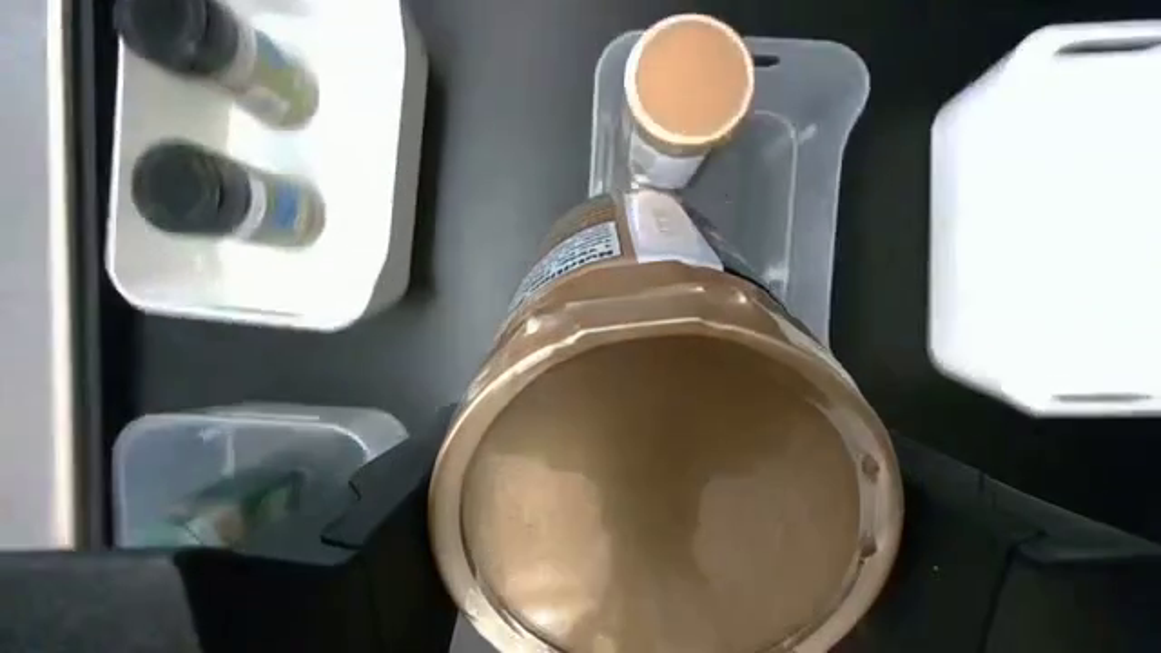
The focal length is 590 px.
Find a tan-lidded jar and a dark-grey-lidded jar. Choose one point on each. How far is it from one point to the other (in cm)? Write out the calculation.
Tan-lidded jar: pixel (692, 64), depth ≈ 26.7 cm
Dark-grey-lidded jar: pixel (204, 196), depth ≈ 27.5 cm
Offset across the image ≈ 23.7 cm
Depth offset = 27.5 − 26.7 = 0.8 cm
Total distance = √(offset across the image² + depth offset²) = √(23.7² + 0.8²) = 23.7 cm
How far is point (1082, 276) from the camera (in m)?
0.34
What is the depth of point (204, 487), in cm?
34.1
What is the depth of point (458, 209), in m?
0.39
